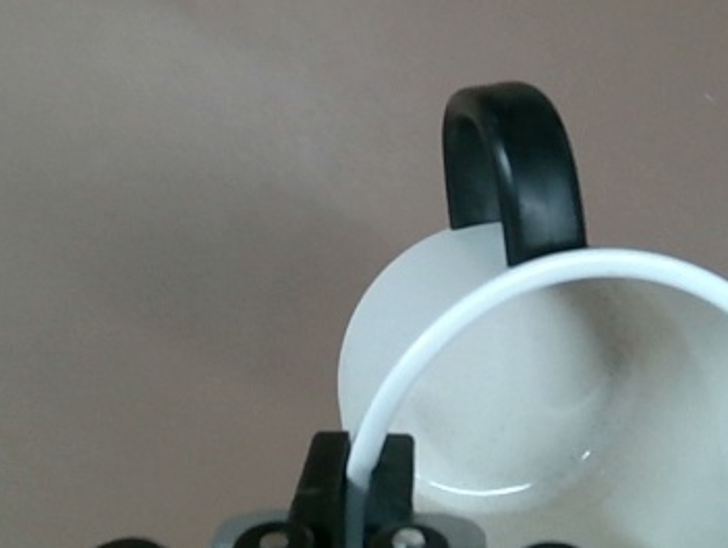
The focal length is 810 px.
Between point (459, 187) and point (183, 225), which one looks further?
point (183, 225)

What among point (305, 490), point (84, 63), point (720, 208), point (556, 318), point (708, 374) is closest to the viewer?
point (305, 490)

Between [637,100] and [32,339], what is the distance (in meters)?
0.398

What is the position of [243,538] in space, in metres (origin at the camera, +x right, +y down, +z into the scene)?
(-0.018, 0.039, 0.124)

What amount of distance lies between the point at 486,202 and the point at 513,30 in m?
0.305

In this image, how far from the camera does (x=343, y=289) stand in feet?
1.569

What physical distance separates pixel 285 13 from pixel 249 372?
0.220 m

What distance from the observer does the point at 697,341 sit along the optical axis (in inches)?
7.10

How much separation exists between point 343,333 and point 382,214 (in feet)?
0.239

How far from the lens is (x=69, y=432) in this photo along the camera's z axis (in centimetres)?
51.6

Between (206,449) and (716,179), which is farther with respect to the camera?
(206,449)

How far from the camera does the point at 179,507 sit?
1.636 ft

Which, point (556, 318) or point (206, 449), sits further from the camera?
point (206, 449)

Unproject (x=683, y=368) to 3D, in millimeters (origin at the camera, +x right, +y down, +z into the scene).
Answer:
(77, 23, 192)

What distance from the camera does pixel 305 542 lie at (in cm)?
12.3

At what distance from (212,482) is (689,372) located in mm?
360

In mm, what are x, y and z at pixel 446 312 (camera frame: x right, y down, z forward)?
(15, 7, 145)

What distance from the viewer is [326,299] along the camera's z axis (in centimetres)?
48.0

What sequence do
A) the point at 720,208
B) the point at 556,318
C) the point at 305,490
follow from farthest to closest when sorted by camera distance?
1. the point at 720,208
2. the point at 556,318
3. the point at 305,490

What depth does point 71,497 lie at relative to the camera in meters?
0.515

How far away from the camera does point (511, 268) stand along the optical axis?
0.498ft

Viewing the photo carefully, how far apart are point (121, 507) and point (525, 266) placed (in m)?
0.429

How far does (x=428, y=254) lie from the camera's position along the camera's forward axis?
199 millimetres
